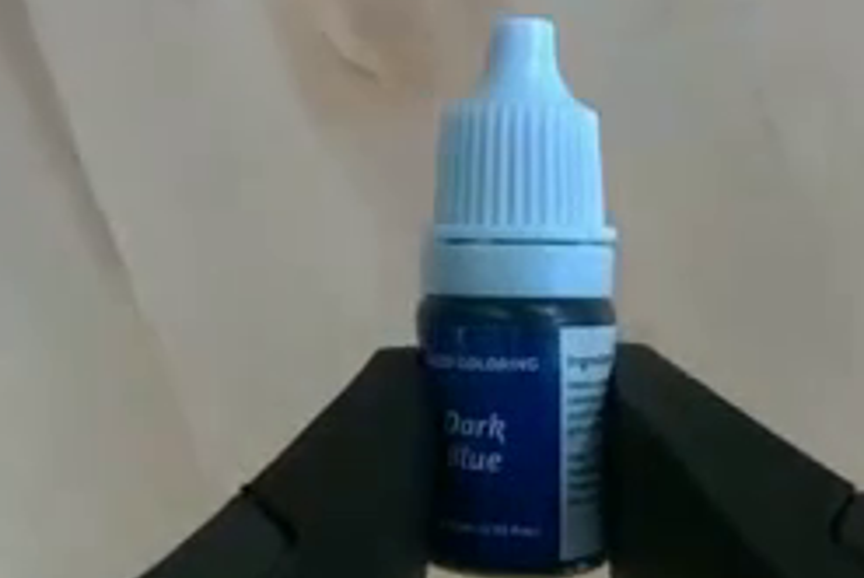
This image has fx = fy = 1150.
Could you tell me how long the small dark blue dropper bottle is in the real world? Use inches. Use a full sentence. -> The length of the small dark blue dropper bottle is about 1.9 inches.
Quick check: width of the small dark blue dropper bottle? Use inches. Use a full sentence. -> The breadth of the small dark blue dropper bottle is about 0.6 inches.
